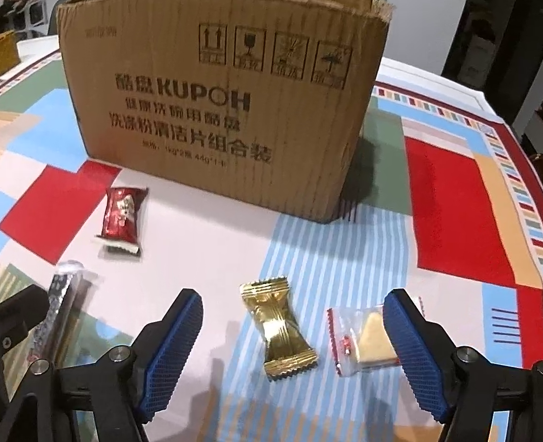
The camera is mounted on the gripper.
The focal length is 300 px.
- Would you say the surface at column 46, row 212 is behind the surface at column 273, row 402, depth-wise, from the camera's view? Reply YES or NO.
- YES
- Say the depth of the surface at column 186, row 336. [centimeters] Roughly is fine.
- Approximately 10 cm
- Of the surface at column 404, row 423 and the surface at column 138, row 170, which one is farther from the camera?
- The surface at column 138, row 170
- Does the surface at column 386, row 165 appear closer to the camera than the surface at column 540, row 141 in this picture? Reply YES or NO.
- YES
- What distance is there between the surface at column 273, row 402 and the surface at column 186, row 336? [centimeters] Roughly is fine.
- Approximately 8 cm
